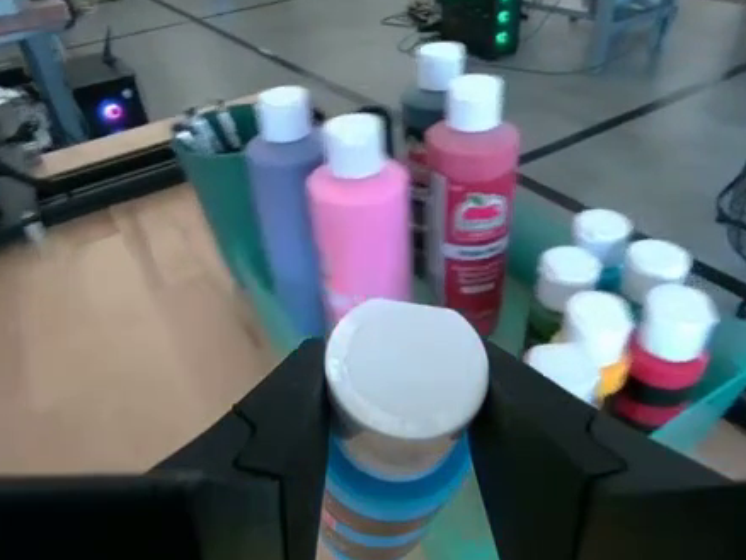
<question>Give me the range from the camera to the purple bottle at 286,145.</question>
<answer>Roughly 30.0 cm</answer>
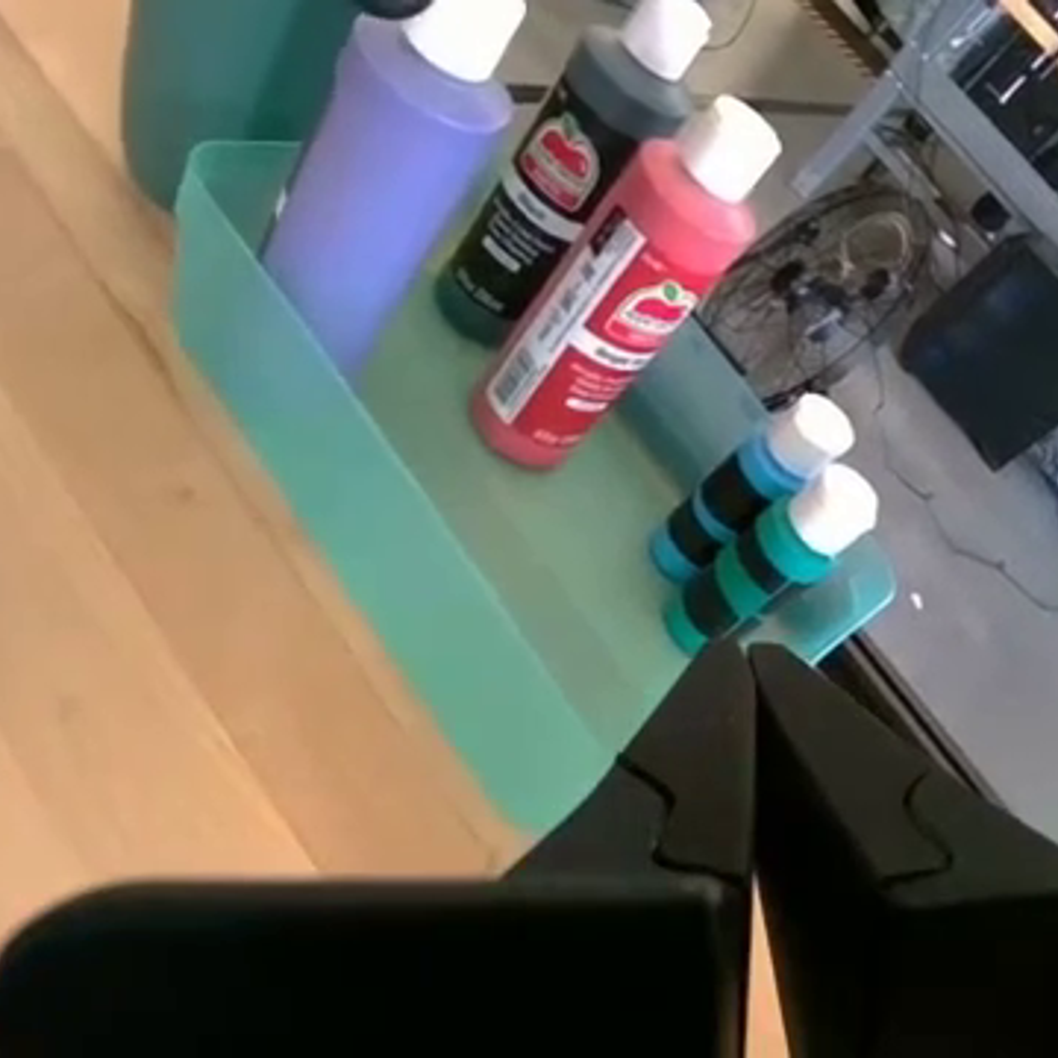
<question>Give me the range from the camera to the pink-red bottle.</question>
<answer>Roughly 32.1 cm</answer>
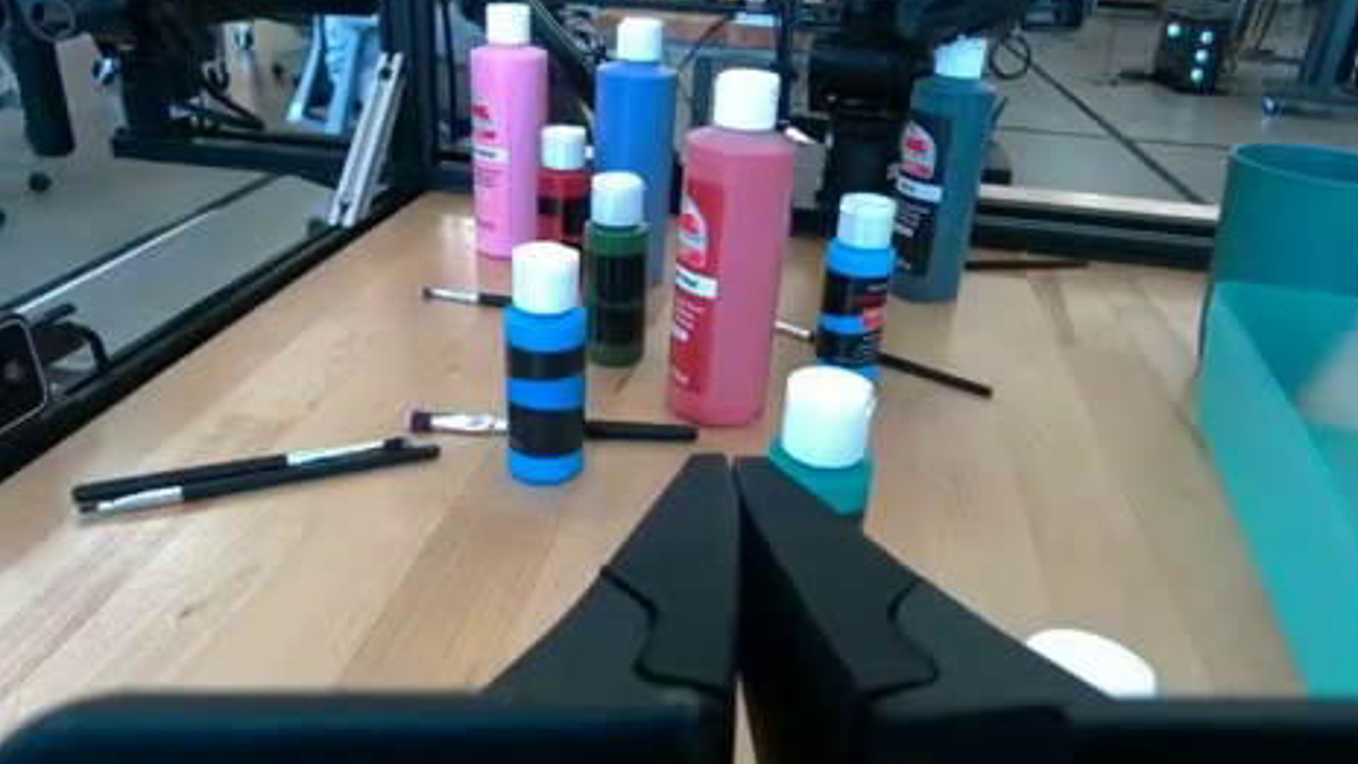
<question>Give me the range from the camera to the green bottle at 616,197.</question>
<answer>Roughly 48.3 cm</answer>
